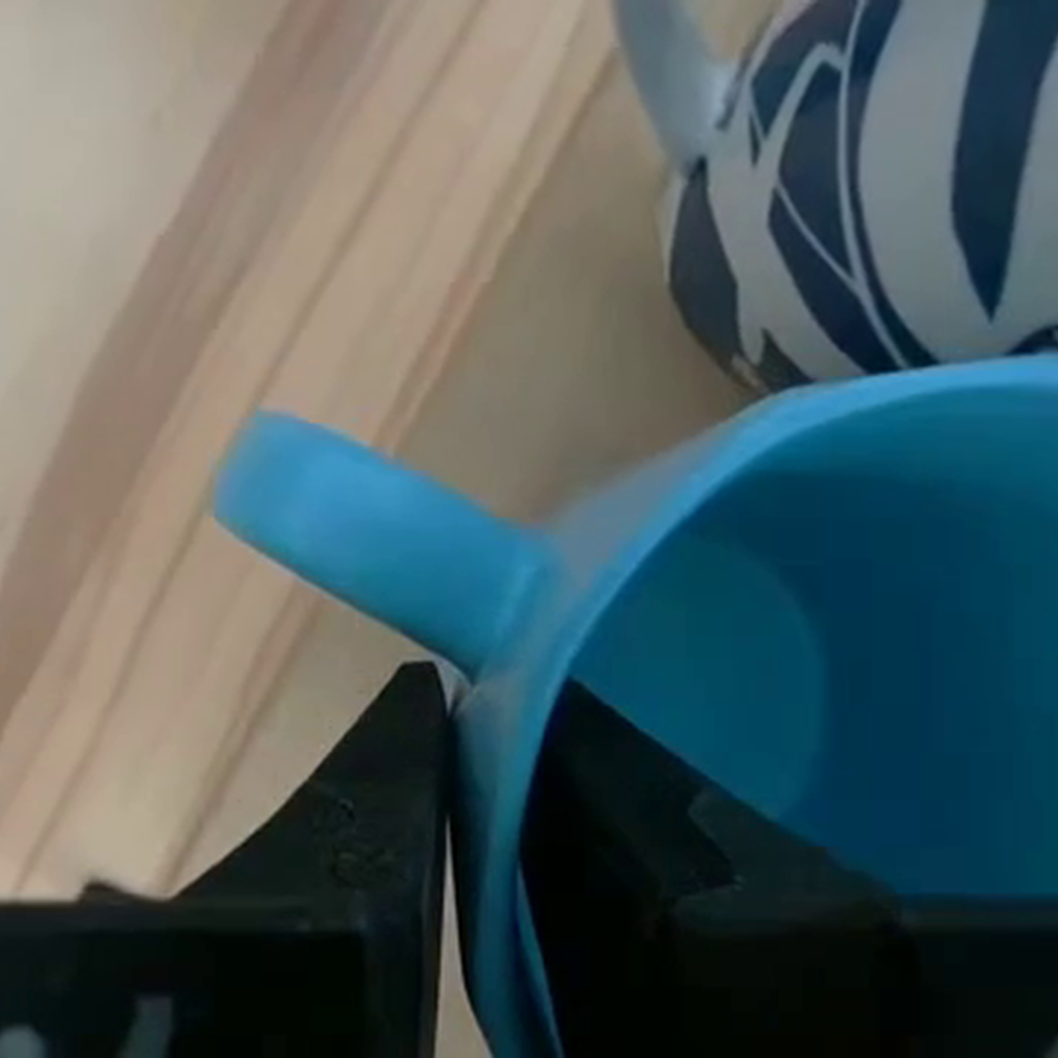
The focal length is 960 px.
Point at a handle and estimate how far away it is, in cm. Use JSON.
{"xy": [360, 545], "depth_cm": 10.0}
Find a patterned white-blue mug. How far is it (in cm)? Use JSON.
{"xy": [933, 207], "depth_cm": 9.0}
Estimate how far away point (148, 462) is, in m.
0.306
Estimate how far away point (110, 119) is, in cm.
29.2
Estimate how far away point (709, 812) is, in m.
0.070
